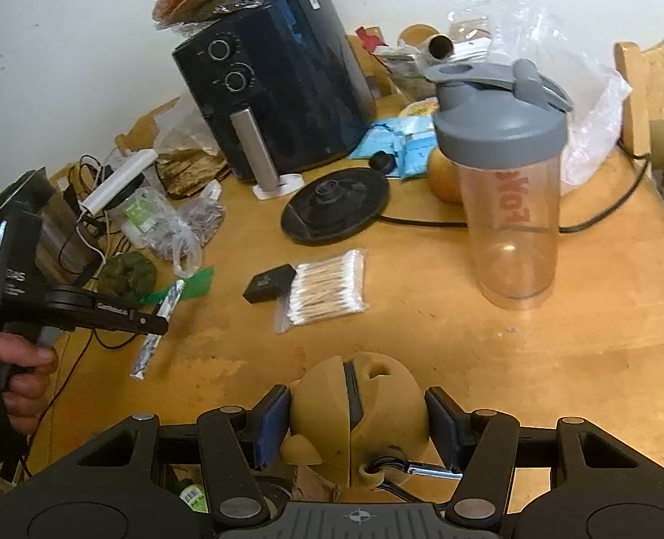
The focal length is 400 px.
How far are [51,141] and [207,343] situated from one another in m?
0.98

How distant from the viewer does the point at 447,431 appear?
9.6 cm

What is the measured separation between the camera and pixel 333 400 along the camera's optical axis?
110 mm

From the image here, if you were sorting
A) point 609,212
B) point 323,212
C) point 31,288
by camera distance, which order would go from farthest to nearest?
point 323,212 → point 609,212 → point 31,288

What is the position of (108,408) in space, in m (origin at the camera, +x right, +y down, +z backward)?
(-0.267, 0.155, -0.394)

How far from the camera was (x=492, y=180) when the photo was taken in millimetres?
226

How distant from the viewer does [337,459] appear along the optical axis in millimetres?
107

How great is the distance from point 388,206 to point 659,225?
1.035 ft

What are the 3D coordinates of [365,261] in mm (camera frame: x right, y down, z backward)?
(35, -9, -415)

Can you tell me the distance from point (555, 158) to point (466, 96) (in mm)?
66

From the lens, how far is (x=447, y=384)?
0.28m

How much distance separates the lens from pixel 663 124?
390 mm

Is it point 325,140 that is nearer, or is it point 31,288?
point 31,288

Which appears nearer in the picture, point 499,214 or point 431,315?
point 499,214

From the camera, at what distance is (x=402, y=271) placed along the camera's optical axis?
38.6 cm

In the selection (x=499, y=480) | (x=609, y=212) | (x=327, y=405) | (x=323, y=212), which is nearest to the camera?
(x=499, y=480)

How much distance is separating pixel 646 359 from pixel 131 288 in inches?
23.78

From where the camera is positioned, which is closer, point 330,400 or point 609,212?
point 330,400

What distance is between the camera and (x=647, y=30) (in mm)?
501

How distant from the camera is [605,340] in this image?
0.834 ft

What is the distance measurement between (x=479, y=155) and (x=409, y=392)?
0.16 meters

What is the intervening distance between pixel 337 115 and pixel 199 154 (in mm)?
304

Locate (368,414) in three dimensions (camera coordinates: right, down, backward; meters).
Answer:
(0.010, 0.041, -0.107)
